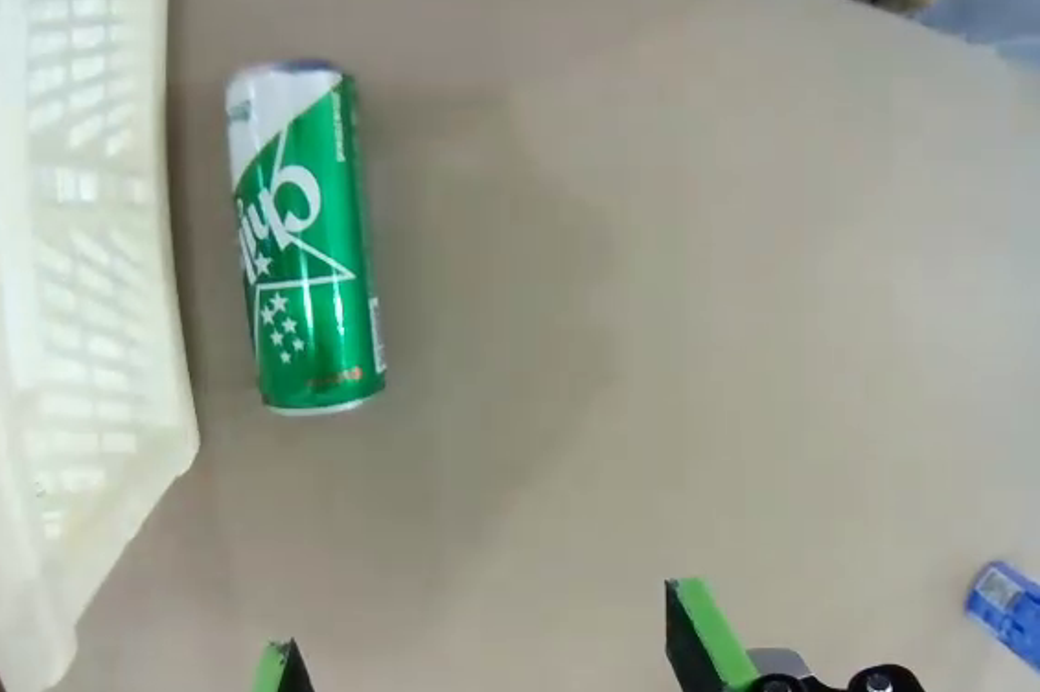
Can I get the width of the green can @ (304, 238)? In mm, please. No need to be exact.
48
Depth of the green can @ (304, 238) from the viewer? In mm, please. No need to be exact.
232
